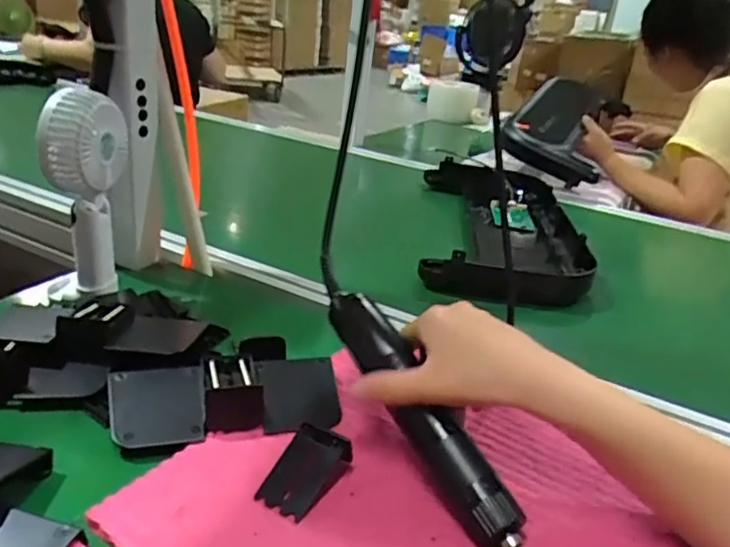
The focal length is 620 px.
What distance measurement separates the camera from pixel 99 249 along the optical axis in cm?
56.5

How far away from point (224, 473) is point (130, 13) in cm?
41.4

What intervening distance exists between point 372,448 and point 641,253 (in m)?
0.938

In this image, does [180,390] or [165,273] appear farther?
[165,273]

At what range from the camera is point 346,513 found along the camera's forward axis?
1.232ft

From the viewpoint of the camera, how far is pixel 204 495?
37.1cm

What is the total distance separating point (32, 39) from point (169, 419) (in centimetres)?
181.9

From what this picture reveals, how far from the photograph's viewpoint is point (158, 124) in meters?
0.616

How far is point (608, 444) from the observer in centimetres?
37.3

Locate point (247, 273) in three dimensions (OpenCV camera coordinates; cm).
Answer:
(-13.0, 0.0, 68.4)

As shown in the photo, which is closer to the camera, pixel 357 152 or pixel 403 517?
pixel 403 517

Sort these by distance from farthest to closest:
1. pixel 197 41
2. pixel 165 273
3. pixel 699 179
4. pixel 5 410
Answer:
pixel 197 41
pixel 699 179
pixel 165 273
pixel 5 410

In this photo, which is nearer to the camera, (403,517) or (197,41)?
(403,517)

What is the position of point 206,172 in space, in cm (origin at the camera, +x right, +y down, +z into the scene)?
(-42.5, -27.2, 165.6)

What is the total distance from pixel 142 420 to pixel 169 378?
0.043m

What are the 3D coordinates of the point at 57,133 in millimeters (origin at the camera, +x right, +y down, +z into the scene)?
(-245, -112, 492)

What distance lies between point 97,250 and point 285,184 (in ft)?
3.305

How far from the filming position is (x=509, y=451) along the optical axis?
0.442 metres

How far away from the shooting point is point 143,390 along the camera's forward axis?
1.451 ft

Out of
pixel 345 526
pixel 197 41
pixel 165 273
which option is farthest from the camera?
pixel 197 41

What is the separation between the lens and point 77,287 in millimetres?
575

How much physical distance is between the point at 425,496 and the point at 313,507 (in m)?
0.071

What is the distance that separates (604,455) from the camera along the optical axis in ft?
1.233
